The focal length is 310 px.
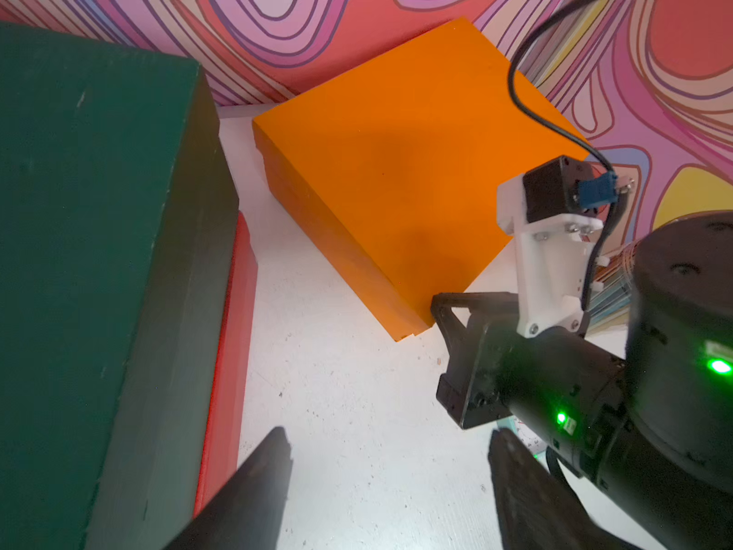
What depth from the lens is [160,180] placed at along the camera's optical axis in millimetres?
140

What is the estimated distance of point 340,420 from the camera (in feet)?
1.106

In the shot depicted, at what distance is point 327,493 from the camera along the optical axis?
31.5 centimetres

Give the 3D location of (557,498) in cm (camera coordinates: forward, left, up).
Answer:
(6.4, -4.1, -4.5)

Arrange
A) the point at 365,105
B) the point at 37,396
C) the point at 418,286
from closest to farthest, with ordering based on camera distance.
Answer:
the point at 37,396 → the point at 418,286 → the point at 365,105

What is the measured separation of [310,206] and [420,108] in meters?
0.165

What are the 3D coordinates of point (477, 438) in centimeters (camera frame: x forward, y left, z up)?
(35.6, -13.1, -17.9)

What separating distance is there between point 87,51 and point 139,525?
19.8cm

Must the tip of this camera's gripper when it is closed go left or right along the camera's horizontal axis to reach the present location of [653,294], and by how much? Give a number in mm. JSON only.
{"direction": "right", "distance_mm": 79}

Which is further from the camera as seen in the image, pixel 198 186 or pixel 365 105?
pixel 365 105

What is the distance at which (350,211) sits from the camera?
0.295 m

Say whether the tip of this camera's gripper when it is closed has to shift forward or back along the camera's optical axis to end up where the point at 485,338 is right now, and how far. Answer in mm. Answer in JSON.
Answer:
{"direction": "forward", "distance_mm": 66}

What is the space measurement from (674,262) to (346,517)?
34.0cm

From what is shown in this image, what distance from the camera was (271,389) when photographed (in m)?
0.336

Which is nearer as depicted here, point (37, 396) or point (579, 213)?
point (37, 396)

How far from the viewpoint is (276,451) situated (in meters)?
0.086

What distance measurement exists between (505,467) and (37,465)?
0.141 meters

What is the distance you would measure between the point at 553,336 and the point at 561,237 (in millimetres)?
53

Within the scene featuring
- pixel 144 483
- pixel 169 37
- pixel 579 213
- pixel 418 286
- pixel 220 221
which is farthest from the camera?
pixel 169 37

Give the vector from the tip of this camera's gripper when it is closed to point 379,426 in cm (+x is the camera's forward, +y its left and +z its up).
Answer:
(24.6, -0.8, -10.8)

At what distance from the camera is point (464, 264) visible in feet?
0.980

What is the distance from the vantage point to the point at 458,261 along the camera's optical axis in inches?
11.75

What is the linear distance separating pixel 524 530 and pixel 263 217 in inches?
15.06

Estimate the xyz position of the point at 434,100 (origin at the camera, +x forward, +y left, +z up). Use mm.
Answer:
(356, -82, 193)

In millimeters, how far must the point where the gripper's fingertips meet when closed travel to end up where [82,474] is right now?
97

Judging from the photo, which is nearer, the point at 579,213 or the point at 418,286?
the point at 579,213

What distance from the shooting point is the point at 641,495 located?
112 mm
